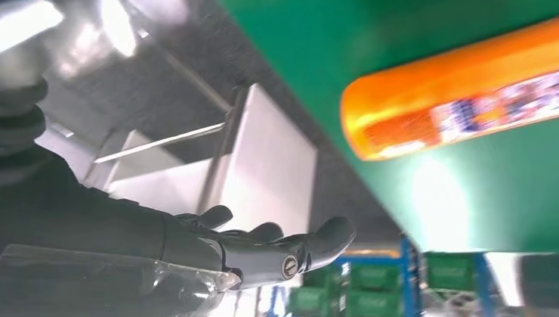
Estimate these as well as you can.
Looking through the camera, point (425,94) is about 11.1 inches away.
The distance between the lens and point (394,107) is 11.7 inches.
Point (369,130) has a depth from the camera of 12.4 inches.
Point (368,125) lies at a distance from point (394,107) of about 1.1 inches.
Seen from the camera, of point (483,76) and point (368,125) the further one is point (368,125).
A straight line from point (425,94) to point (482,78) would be 1.7 inches long.
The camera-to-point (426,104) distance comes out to 11.2 inches.
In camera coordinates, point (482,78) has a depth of 10.4 inches.
